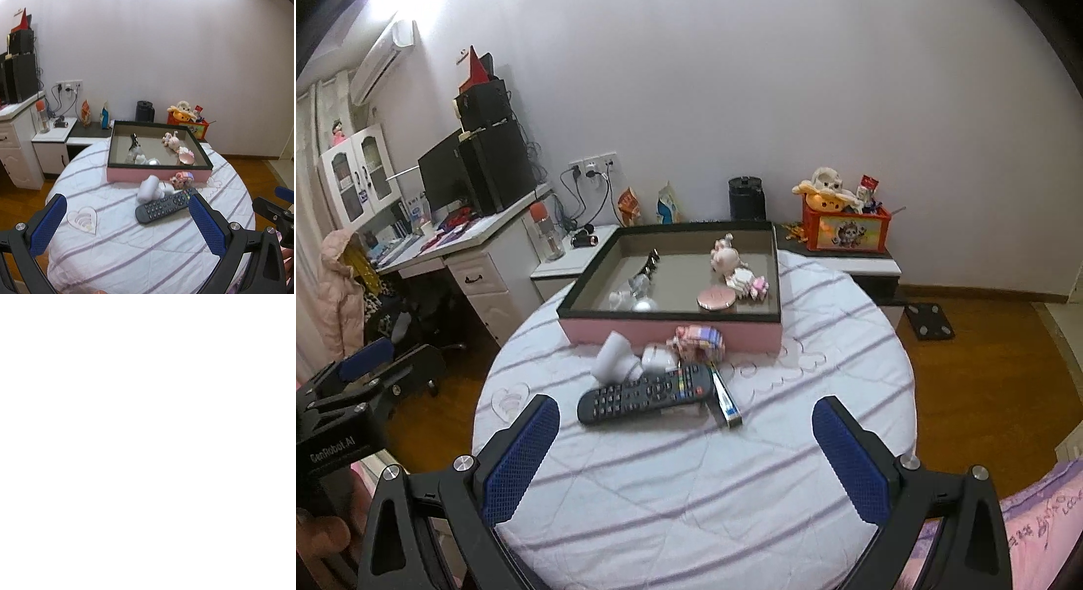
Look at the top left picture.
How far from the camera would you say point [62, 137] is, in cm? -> about 96.2 cm
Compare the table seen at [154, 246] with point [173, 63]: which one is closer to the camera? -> the table seen at [154, 246]
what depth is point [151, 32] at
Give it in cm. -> about 93.3 cm
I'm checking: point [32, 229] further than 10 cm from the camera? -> nope
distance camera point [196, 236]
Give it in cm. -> about 26.1 cm
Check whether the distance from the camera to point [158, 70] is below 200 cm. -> yep
